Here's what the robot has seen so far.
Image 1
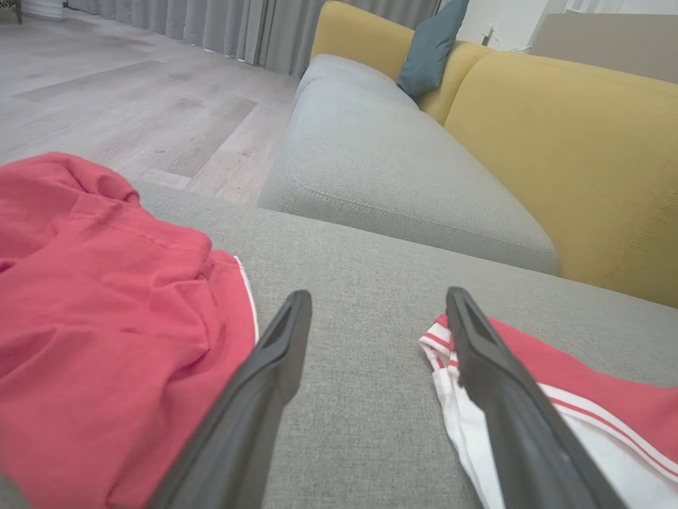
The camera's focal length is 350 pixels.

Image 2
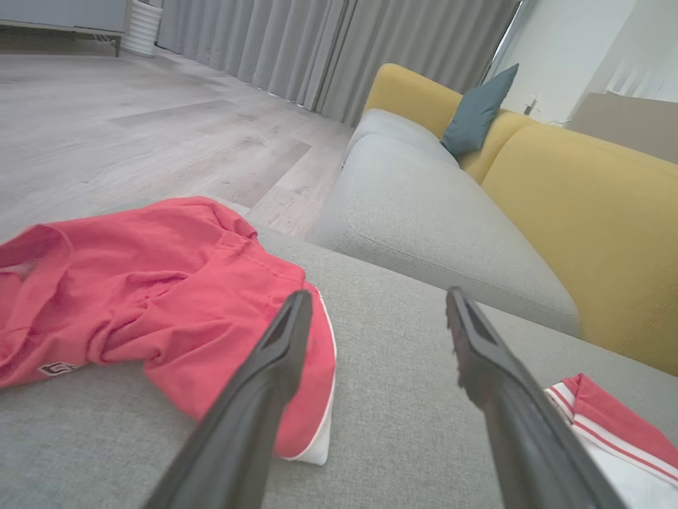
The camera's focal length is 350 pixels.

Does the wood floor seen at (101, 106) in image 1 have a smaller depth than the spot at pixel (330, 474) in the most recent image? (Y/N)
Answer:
N.
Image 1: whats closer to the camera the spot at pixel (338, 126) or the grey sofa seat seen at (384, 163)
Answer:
grey sofa seat seen at (384, 163)
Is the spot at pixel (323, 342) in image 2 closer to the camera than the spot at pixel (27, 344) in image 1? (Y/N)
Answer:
N.
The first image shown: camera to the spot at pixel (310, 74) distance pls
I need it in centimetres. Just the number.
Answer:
166.4
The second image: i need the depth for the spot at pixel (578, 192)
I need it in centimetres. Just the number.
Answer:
86.8
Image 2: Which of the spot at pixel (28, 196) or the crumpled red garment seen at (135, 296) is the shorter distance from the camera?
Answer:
crumpled red garment seen at (135, 296)
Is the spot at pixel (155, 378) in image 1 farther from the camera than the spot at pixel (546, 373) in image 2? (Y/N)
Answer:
N.
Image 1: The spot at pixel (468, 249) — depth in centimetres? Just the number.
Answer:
56.8
